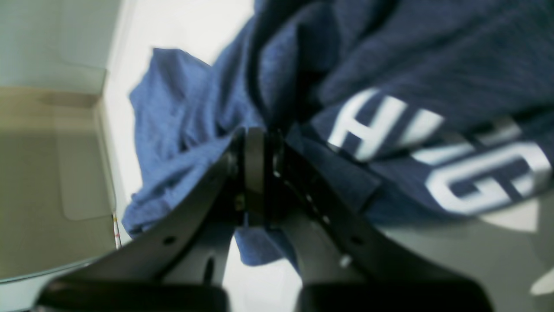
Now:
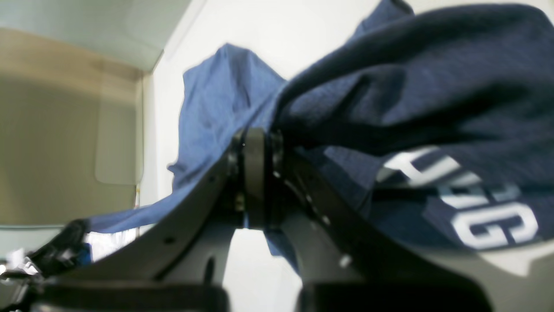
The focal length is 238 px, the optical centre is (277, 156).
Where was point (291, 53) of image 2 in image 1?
[211, 43]
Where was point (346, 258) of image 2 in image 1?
on the gripper
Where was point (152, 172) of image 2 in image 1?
[123, 199]
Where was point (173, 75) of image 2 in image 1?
[121, 95]
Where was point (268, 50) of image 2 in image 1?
[192, 46]
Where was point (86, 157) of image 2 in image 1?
[52, 198]
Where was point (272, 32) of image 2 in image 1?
[192, 25]
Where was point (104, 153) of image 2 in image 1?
[70, 189]
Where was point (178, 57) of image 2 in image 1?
[121, 74]
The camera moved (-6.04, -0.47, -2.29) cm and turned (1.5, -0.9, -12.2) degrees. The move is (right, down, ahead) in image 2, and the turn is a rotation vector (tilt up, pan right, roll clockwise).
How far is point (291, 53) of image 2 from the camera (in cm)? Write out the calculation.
In image 1: (211, 43)
Lens distortion: small
Corrected for the turn = (211, 43) rotated by (-1.5, 0.9, 12.2) degrees = (240, 40)
Disparity in x = 240 - 291 = -51 px
Pixels from centre = 240 - 277 = -37 px
Depth = (focal length * move right - pixels from centre * move ahead) / disparity = (238 * (-6.04) - (-37) * (-2.29)) / (-51) = (-1437.52 - 84.73) / (-51) = -1522.25 / (-51) = 29.8 cm
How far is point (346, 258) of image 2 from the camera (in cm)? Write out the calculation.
In image 1: it moves with the camera, so can't triangulate
Depth by eye ~ 5.5 cm
